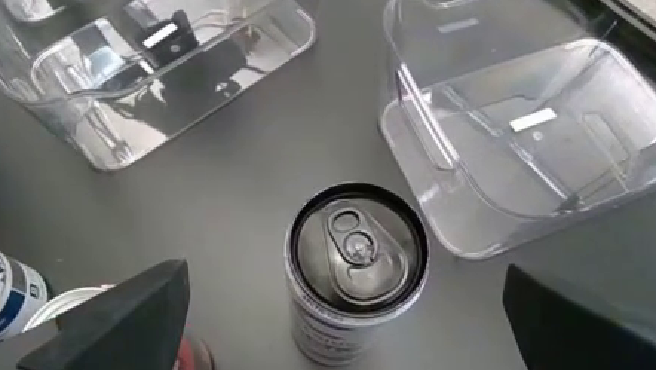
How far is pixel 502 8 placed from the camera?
0.379 m

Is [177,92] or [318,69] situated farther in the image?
[318,69]

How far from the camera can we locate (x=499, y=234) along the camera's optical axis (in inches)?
14.26

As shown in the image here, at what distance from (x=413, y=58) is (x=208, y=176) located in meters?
0.182

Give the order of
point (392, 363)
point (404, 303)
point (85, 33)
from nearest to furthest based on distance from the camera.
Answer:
point (404, 303) < point (392, 363) < point (85, 33)

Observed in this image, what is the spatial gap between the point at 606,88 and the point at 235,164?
32.5 centimetres

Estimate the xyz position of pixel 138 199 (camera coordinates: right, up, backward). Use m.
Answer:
(-0.144, -0.011, -0.358)

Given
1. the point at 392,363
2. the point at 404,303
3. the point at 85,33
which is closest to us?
the point at 404,303

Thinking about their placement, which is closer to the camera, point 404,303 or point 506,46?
point 404,303

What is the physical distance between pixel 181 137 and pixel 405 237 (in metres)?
0.254

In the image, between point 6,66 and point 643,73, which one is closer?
point 6,66

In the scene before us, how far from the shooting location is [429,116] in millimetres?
274

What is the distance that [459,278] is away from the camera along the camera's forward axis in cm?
34.7

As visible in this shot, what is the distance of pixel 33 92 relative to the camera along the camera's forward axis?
1.270 feet

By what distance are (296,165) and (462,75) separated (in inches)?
6.67

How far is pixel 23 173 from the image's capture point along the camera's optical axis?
1.186 feet

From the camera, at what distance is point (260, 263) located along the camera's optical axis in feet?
1.125

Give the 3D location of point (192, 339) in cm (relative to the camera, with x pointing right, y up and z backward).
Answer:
(-8.9, -10.1, -30.9)

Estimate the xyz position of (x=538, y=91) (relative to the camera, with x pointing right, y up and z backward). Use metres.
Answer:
(0.180, 0.080, -0.422)

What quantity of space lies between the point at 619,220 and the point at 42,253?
43.0 centimetres

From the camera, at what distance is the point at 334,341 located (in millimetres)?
216

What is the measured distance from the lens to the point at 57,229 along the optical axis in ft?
1.127

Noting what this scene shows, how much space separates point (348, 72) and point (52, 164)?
0.834ft
